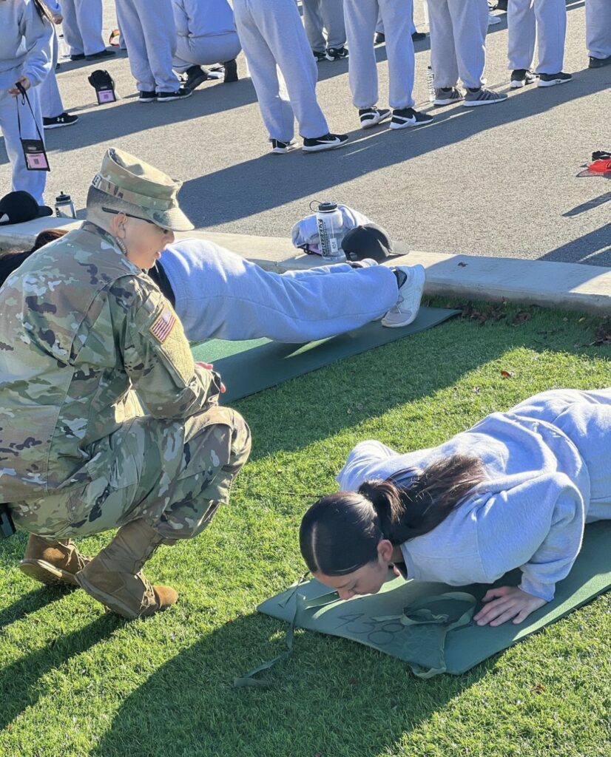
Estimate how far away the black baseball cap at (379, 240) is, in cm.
546.3
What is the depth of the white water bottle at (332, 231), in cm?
559.8
